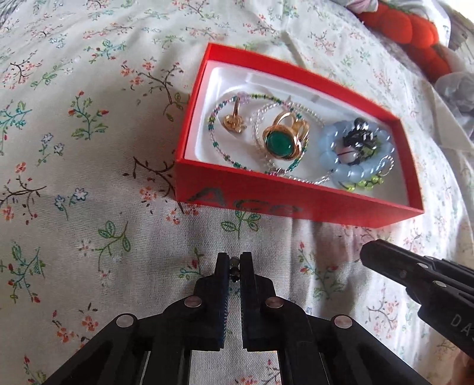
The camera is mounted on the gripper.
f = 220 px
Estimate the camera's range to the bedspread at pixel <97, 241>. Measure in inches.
4.2 in.
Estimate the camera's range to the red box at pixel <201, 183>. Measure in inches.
4.1 in.
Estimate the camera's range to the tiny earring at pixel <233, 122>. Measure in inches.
4.9 in.
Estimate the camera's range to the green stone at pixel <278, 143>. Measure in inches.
4.4 in.
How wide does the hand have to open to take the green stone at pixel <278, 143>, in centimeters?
1.6 cm.
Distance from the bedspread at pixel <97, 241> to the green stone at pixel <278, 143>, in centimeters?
11.8 cm.
